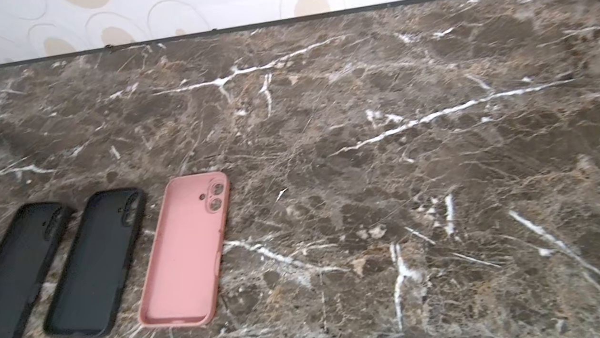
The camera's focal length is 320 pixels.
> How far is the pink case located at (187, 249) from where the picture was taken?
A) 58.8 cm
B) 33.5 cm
B
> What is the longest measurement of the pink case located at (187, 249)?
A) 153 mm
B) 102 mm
A
